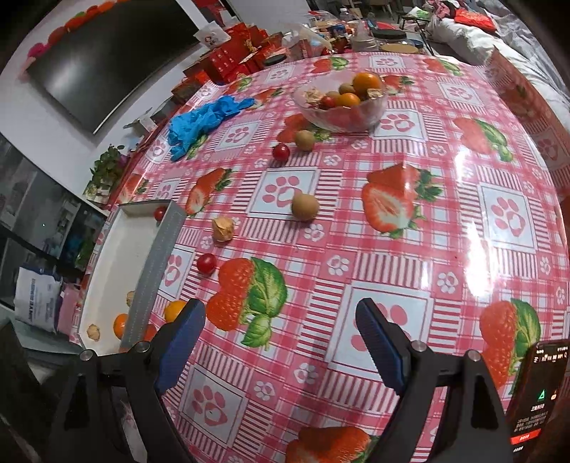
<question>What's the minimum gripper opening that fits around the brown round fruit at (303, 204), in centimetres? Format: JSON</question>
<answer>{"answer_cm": 2.6}</answer>
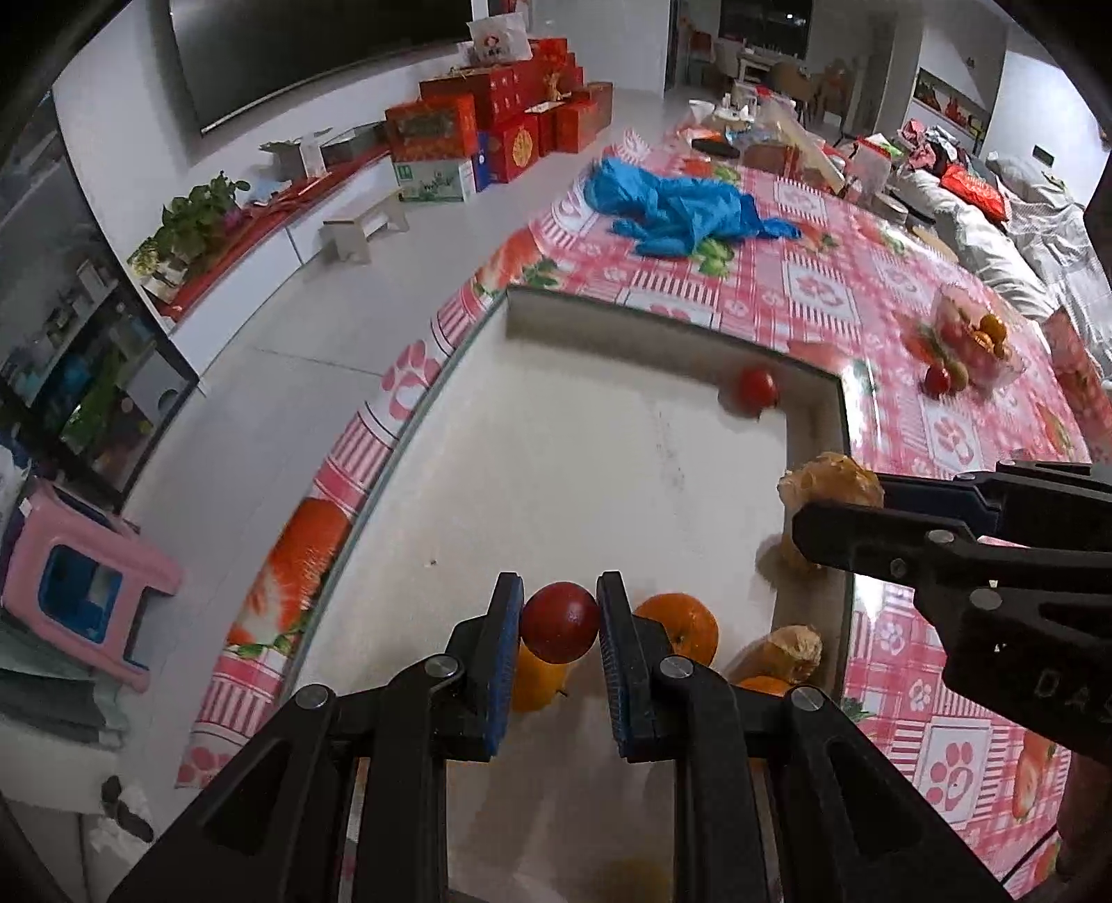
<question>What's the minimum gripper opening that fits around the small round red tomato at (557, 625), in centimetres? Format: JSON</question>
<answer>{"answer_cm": 2.2}</answer>
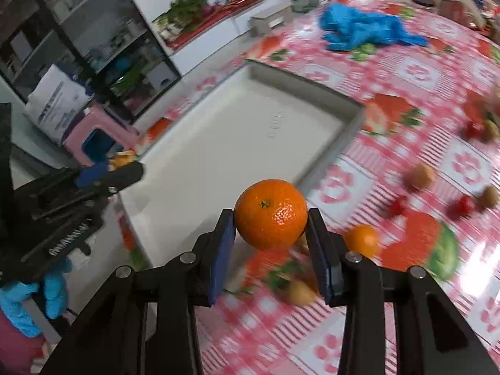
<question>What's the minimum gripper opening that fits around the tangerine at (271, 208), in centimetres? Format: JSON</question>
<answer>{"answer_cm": 3.7}</answer>
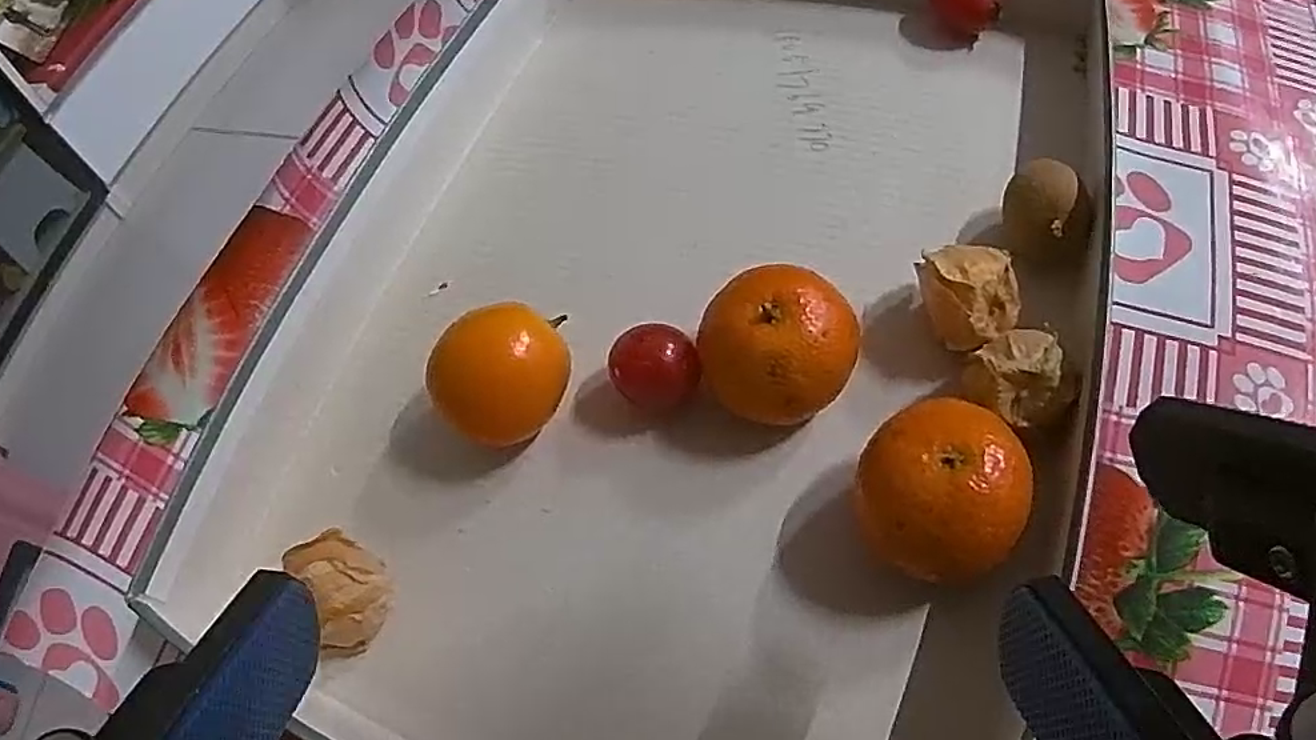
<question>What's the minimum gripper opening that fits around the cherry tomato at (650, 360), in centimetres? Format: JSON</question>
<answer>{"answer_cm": 2.3}</answer>
